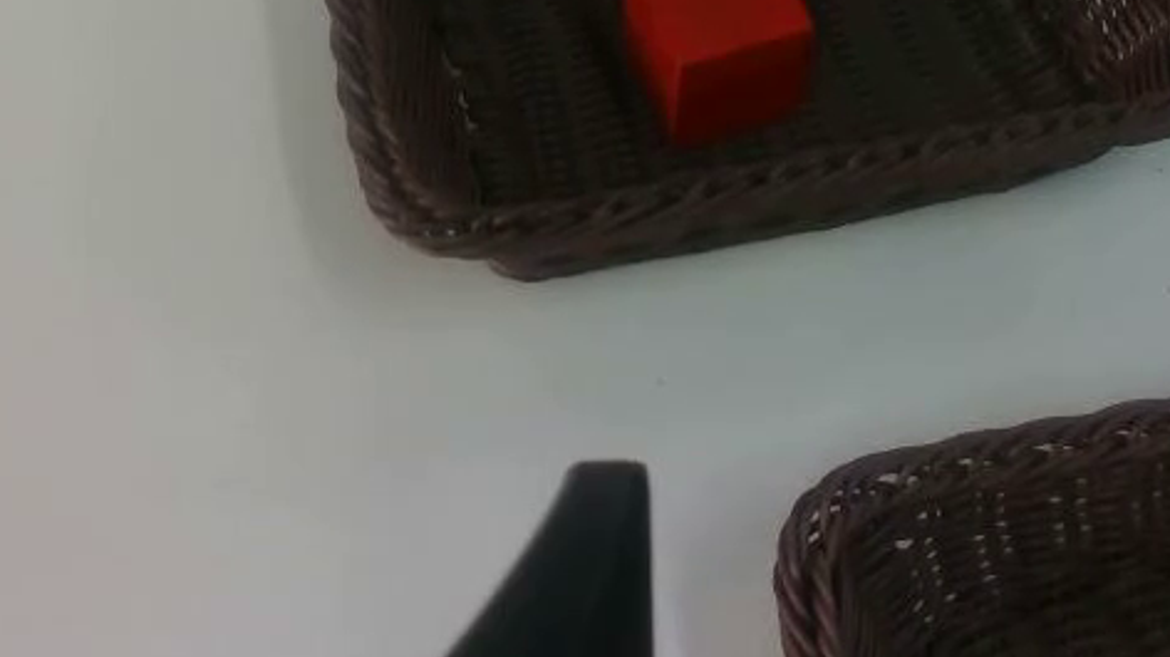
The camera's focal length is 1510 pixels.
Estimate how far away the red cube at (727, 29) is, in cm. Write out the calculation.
Physical size: about 6.2 cm
Endpoints: (636, 58), (804, 6)
Size in the image = sqrt((804 - 636)^2 + (58 - 6)^2) = 176 px
Depth = focal length * physical size / size in the image = 1510 * 6.2 / 176 = 53.2 cm
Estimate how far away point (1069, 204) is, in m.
0.541
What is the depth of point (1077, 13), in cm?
56.4
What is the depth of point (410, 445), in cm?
47.7
